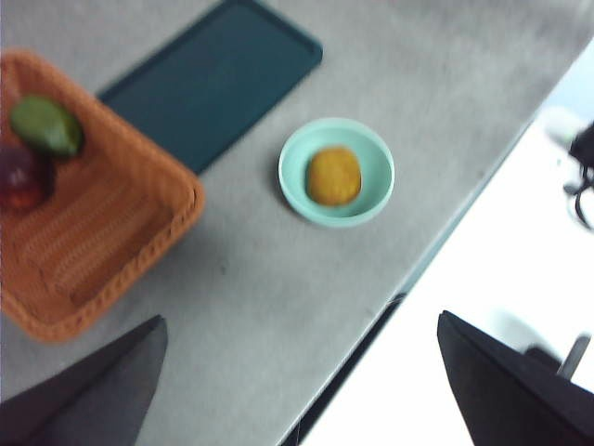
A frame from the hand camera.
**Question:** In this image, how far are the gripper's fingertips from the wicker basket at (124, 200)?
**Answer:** About 15.3 in straight-line.

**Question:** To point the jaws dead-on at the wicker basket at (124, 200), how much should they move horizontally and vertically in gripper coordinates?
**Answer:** It's 7.6 in to the left and 2.6 in down in the gripper's frame.

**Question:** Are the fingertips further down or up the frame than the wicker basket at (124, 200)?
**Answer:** The fingertips are further down in the frame.

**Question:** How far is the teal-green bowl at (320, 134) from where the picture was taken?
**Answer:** Maybe 18.3 in.

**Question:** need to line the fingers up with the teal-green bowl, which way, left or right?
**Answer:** Right, no doubt.

